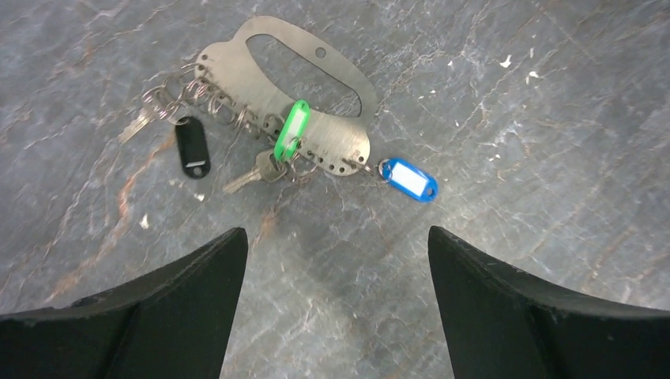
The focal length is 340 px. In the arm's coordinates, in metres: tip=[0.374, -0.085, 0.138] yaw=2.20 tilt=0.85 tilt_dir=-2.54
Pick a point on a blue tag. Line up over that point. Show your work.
Blue tag: pixel (403, 175)
Going straight down, the gripper lands at: (332, 208)
Offset right in the image ≈ 0.056 m
Offset up in the image ≈ 0.026 m
Image right, in the arm's axes = (cos(yaw), sin(yaw)) = (cos(2.20), sin(2.20)) = (-0.589, 0.808)
Image up, in the arm's axes = (-sin(yaw), cos(yaw)) = (-0.808, -0.589)
Move = offset right × image right + offset up × image up = 0.056 × (-0.589, 0.808) + 0.026 × (-0.808, -0.589) = (-0.054, 0.030) m
Target = tip + move = (0.374, -0.085) + (-0.054, 0.030) = (0.320, -0.055) m
Length of the move = √((-0.054)² + 0.030²) = 0.062 m
Lined up to begin with (within 0.02 m)? 0.062 ≥ 0.02, so no
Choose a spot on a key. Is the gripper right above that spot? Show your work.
Key: pixel (266, 171)
Going straight down, the gripper lands at: (332, 208)
Offset right in the image ≈ -0.051 m
Offset up in the image ≈ 0.030 m
Image right, in the arm's axes = (cos(yaw), sin(yaw)) = (cos(2.20), sin(2.20)) = (-0.589, 0.808)
Image up, in the arm's axes = (-sin(yaw), cos(yaw)) = (-0.808, -0.589)
Move = offset right × image right + offset up × image up = -0.051 × (-0.589, 0.808) + 0.030 × (-0.808, -0.589) = (0.006, -0.059) m
Target = tip + move = (0.374, -0.085) + (0.006, -0.059) = (0.380, -0.144) m
Length of the move = √(0.006² + (-0.059)²) = 0.059 m
Lined up (within 0.02 m)? 0.059 ≥ 0.02, so no
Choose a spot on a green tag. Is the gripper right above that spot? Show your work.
Green tag: pixel (299, 116)
Going straight down, the gripper lands at: (332, 208)
Offset right in the image ≈ -0.025 m
Offset up in the image ≈ 0.070 m
Image right, in the arm's axes = (cos(yaw), sin(yaw)) = (cos(2.20), sin(2.20)) = (-0.589, 0.808)
Image up, in the arm's axes = (-sin(yaw), cos(yaw)) = (-0.808, -0.589)
Move = offset right × image right + offset up × image up = -0.025 × (-0.589, 0.808) + 0.070 × (-0.808, -0.589) = (-0.042, -0.061) m
Target = tip + move = (0.374, -0.085) + (-0.042, -0.061) = (0.332, -0.146) m
Length of the move = √((-0.042)² + (-0.061)²) = 0.074 m
Lined up (within 0.02 m)? 0.074 ≥ 0.02, so no
